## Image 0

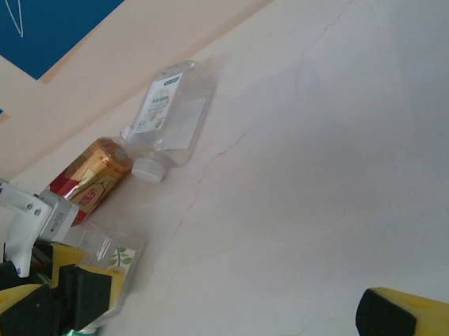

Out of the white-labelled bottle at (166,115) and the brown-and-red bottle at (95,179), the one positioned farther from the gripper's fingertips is the brown-and-red bottle.
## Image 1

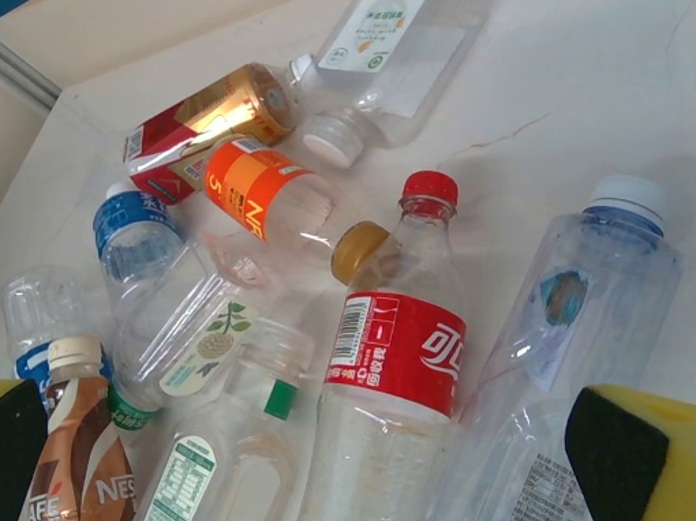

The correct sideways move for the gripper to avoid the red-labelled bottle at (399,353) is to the left.
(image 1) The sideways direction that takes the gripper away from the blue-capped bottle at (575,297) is left.
